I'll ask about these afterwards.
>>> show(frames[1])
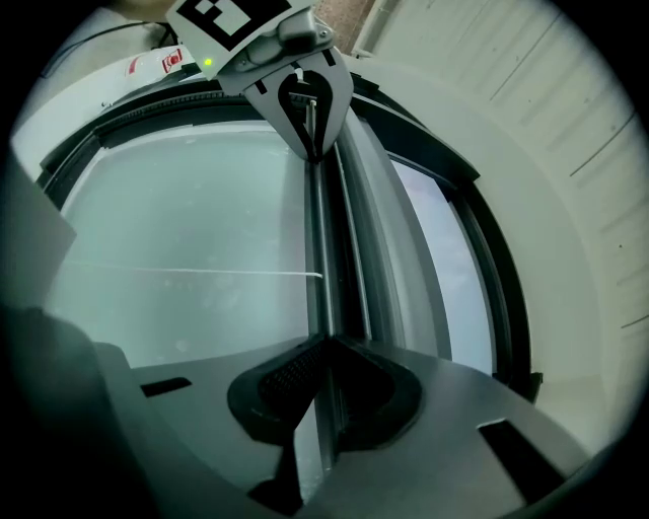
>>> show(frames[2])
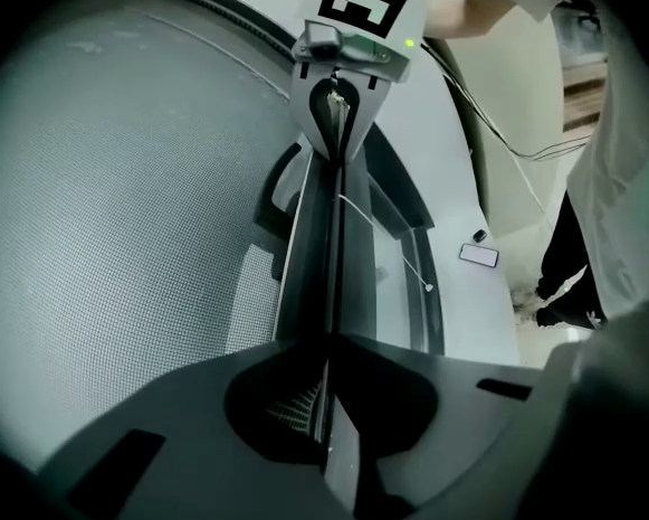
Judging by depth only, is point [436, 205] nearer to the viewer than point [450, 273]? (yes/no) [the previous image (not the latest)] No
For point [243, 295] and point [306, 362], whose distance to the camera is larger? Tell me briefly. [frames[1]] My answer is point [243, 295].
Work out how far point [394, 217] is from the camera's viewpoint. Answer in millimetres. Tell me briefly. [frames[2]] It's about 758 mm away.
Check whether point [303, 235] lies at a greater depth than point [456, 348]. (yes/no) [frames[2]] No
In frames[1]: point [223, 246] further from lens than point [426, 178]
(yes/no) No
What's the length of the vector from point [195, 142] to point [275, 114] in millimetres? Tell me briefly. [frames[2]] ~198 mm
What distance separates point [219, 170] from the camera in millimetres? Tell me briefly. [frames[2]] The depth is 173 mm.
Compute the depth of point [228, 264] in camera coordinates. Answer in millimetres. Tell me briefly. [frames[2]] 165 mm or so.
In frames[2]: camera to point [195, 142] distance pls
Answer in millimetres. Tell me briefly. Looks like 153 mm.
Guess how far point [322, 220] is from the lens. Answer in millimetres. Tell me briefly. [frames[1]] Around 138 mm.
